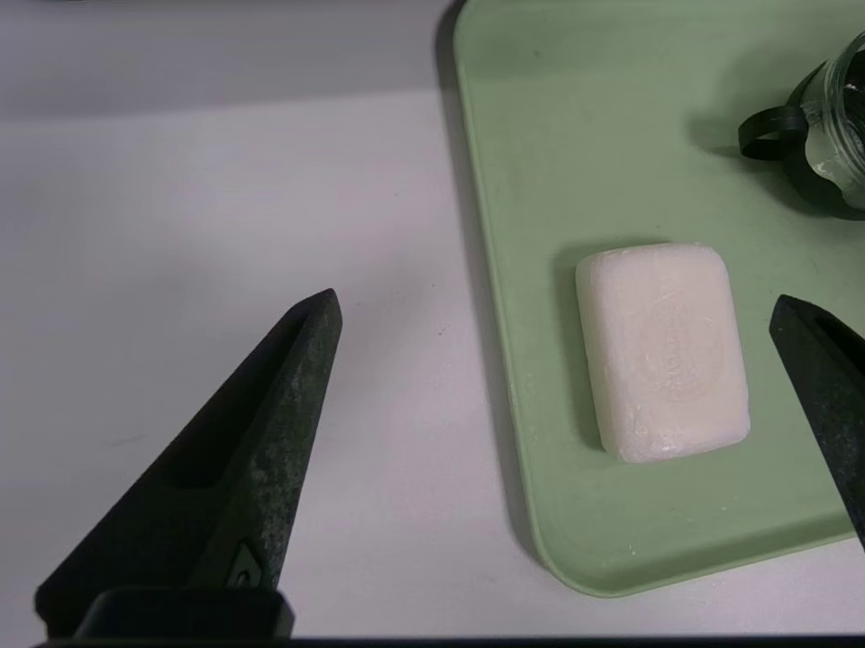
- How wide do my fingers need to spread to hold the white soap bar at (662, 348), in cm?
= 6.3
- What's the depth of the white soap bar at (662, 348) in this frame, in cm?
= 23.0
